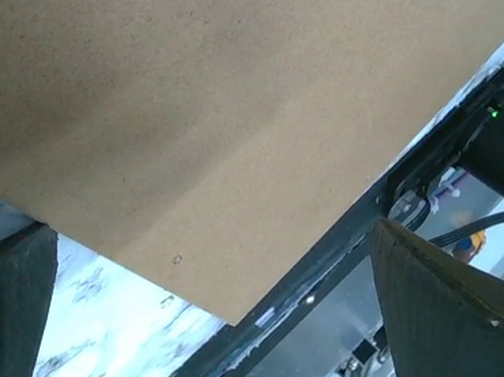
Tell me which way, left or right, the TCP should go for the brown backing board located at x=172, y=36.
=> Left
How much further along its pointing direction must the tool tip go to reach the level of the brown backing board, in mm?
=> Roughly 30mm
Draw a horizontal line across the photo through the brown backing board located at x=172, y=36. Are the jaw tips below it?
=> Yes
